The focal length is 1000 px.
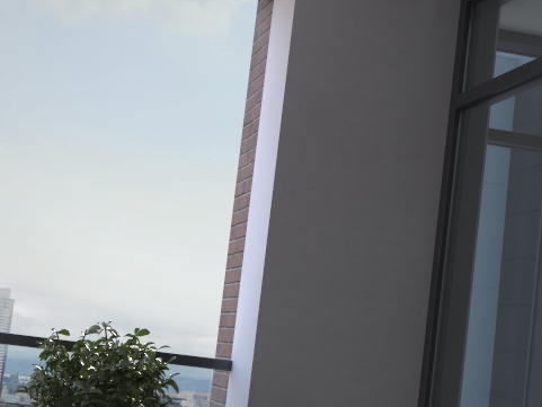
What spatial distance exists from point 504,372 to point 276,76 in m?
1.67

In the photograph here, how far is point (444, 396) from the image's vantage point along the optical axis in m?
4.32

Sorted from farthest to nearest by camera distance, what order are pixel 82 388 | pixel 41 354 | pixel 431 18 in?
pixel 431 18
pixel 41 354
pixel 82 388

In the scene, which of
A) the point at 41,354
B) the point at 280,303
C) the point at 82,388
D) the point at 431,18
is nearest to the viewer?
the point at 82,388

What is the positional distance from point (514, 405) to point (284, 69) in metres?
1.75

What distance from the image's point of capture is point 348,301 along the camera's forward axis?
4.45 m

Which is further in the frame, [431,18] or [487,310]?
[431,18]

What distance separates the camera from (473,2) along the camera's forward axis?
15.5 feet

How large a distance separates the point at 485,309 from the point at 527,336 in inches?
13.8

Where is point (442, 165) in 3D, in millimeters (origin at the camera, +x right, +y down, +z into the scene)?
(773, -169, 4660)

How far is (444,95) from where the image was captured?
15.4ft

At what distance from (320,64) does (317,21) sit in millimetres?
191

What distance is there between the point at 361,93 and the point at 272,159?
1.65 feet

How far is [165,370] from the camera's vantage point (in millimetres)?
4509

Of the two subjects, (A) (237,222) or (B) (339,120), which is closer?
(B) (339,120)

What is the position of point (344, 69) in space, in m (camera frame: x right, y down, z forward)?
(0.32, -0.59, 4.57)

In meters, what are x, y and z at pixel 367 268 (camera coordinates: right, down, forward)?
(0.43, 0.29, 4.49)

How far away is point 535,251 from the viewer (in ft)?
12.6

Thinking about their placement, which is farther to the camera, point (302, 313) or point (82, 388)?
point (302, 313)

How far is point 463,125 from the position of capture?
4593 millimetres

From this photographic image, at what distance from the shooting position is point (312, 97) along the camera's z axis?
4508 millimetres

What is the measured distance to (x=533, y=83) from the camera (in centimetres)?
409

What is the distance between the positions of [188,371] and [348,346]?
74 centimetres
